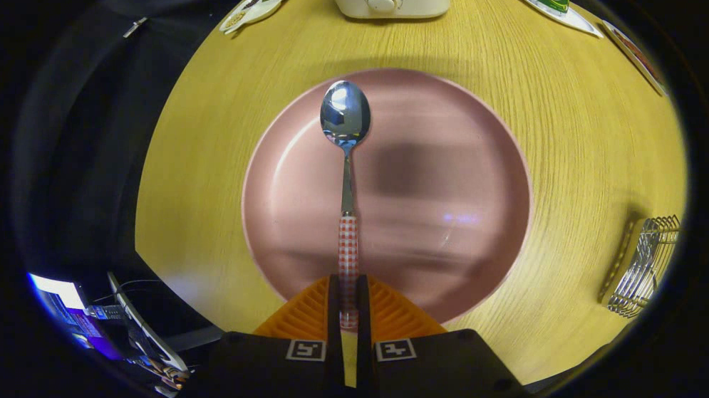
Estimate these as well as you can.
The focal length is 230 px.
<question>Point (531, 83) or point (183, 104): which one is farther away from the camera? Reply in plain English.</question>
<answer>Point (183, 104), it's more distant.</answer>
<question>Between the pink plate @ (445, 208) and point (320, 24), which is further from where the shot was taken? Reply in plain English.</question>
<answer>My answer is point (320, 24).</answer>
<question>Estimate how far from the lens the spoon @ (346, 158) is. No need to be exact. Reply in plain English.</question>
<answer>Looks like 7 in.</answer>
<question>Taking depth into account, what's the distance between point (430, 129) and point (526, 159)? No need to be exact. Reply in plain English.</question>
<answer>Best guess: 3 in.</answer>
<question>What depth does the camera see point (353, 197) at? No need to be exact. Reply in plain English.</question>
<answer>I'd say 7 in.</answer>
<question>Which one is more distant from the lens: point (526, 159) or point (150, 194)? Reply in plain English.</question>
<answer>Point (150, 194) is the farther one.</answer>
